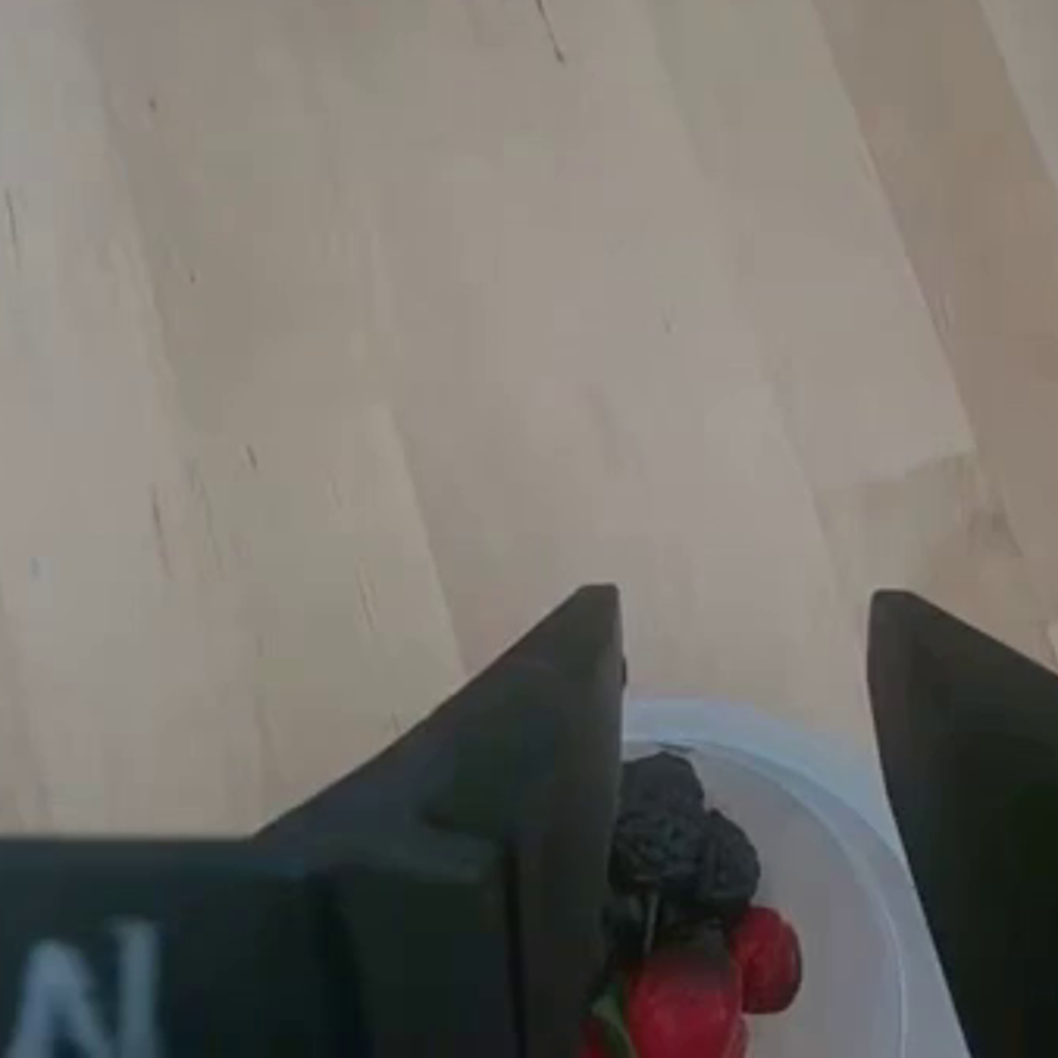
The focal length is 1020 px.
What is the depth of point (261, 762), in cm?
22.7
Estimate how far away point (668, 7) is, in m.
0.281
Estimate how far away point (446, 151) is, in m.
0.263
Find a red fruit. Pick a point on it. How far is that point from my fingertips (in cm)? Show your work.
Where the fingertips would meet: pixel (755, 662), depth ≈ 10.9 cm
Red fruit: pixel (665, 990), depth ≈ 18.9 cm
Ahead = object depth - fingertip depth = 18.9 - 10.9 = 8.0 cm
Right of the fingertips ≈ -0.9 cm
Down from the fingertips ≈ 7.5 cm
Distance = √(ahead² + right² + down²) = √(8.0² + (-0.9)² + 7.5²) = 11.0 cm
